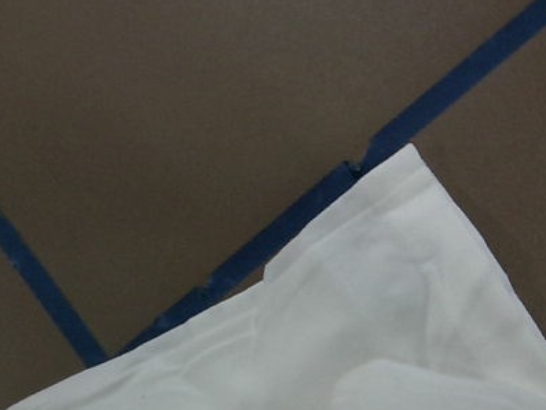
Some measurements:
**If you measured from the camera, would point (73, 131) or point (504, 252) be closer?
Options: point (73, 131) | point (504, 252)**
point (504, 252)

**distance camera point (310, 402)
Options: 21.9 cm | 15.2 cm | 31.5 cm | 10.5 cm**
21.9 cm

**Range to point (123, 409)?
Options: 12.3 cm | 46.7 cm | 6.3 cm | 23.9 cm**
23.9 cm

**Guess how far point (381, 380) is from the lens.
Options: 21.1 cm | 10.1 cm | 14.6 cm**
21.1 cm

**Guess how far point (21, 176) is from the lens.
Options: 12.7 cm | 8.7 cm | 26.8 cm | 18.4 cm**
26.8 cm

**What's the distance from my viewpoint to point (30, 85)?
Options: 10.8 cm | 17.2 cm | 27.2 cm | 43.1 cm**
27.2 cm

